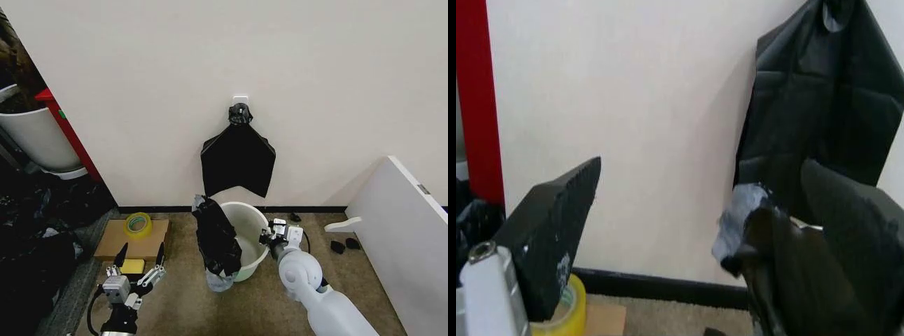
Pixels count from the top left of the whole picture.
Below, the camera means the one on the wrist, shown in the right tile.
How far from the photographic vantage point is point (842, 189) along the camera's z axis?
0.315ft

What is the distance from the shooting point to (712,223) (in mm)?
592

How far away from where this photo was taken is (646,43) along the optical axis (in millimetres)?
476

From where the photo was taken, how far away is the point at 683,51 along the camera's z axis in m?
0.483

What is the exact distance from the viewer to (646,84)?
49.7 cm

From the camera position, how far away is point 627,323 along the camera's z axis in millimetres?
587

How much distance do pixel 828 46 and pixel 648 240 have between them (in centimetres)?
46.8

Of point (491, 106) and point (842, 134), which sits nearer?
point (842, 134)

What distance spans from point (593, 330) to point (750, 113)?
1.403 ft

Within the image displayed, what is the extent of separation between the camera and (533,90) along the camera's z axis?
19.37 inches

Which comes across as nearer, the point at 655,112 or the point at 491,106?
the point at 655,112

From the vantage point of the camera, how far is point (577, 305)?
47.7 centimetres

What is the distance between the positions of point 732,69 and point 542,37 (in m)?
0.356

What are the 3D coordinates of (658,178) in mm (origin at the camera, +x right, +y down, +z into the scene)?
(-45, 18, 555)

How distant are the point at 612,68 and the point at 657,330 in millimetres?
436

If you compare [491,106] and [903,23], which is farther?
[491,106]

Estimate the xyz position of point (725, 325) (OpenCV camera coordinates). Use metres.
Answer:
(0.113, 0.286, 0.623)

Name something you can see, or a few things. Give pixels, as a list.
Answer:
- bag [776,270]
